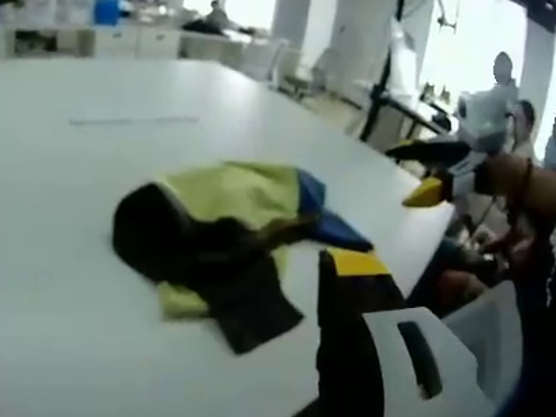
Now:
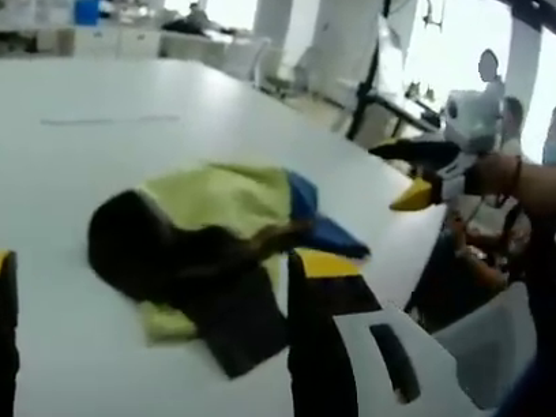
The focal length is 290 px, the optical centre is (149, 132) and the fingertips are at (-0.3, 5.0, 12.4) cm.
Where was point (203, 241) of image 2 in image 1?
[217, 231]
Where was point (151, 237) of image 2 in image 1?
[173, 227]
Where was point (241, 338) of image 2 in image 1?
[250, 319]
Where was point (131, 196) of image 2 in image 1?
[153, 189]
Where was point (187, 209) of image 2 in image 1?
[204, 202]
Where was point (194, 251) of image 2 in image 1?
[209, 240]
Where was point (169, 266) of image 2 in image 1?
[187, 252]
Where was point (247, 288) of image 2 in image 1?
[257, 275]
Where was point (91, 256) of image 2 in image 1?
[115, 242]
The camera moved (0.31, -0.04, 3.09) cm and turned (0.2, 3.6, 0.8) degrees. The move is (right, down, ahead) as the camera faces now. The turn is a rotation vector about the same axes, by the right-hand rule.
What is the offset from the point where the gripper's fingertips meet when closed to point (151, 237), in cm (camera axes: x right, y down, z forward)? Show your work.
In image 1: (173, 227)
Lens distortion: too large to triangulate
Depth by eye ≈ 26.1 cm
Right of the camera ≈ 0.2 cm
Down from the camera ≈ 9.9 cm
Offset = (right, down, depth) - fingertips = (0.2, 9.9, 26.1) - (-0.3, 5.0, 12.4) = (0.5, 4.9, 13.7) cm
Between the fingers? no
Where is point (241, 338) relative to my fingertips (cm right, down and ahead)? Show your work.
In image 1: (250, 319)
Lens distortion: too large to triangulate
Depth by eye ≈ 18.7 cm
Right of the camera ≈ 7.6 cm
Down from the camera ≈ 17.1 cm
Offset = (right, down, depth) - fingertips = (7.6, 17.1, 18.7) - (-0.3, 5.0, 12.4) = (7.9, 12.1, 6.3) cm
Between the fingers? no
